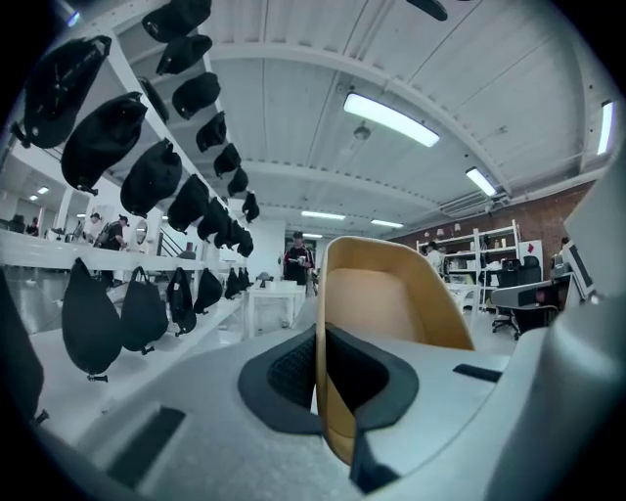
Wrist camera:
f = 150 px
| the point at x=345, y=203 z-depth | 3.95 meters |
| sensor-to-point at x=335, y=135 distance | 1.81 meters |
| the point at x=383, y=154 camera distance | 2.06 meters |
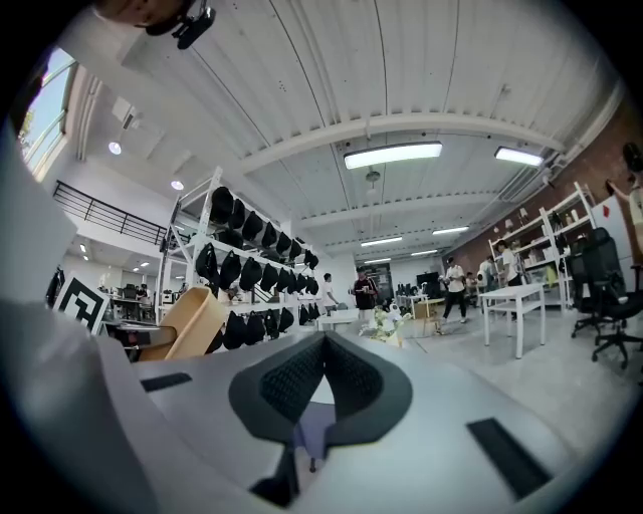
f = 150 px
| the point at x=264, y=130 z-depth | 1.37 meters |
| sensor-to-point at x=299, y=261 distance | 2.63 meters |
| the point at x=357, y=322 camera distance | 1.55 meters |
